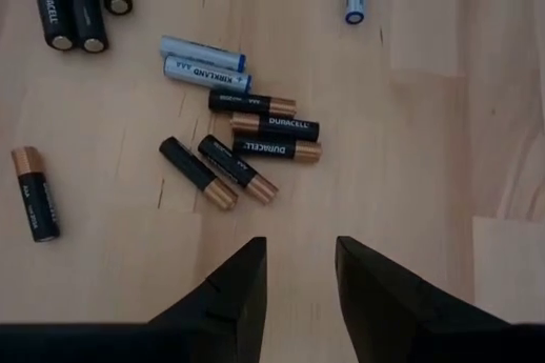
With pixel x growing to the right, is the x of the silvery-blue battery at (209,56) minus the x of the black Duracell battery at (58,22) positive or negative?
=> positive
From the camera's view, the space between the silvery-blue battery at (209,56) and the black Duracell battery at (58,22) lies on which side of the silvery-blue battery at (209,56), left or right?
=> left
